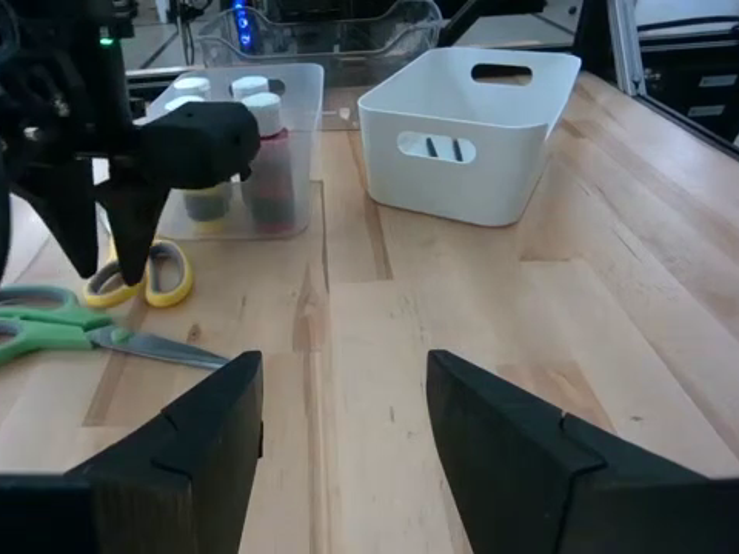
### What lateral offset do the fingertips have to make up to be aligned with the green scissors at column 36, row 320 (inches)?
left by 7.0 inches

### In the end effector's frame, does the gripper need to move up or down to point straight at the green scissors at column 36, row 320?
down

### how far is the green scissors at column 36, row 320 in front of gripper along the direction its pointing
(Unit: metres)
0.189 metres

